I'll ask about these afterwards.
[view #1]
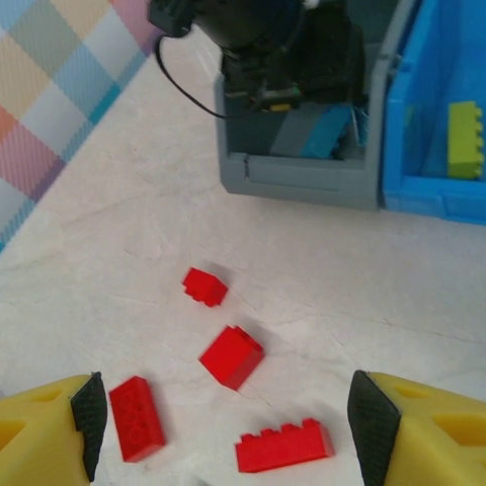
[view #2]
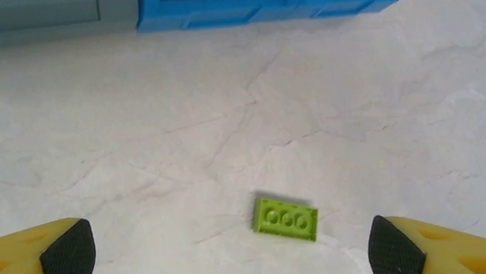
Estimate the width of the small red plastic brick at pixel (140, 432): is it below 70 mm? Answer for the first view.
yes
